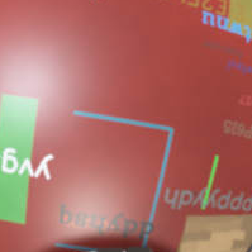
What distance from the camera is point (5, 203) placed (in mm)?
195

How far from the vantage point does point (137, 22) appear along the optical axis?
0.191 m

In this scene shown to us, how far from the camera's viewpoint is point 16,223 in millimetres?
198

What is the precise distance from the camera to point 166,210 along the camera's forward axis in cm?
21.2

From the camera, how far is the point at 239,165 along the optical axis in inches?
8.48

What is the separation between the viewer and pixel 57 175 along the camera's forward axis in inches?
7.76

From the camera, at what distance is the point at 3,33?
0.179m

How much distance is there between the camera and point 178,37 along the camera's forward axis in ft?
0.643
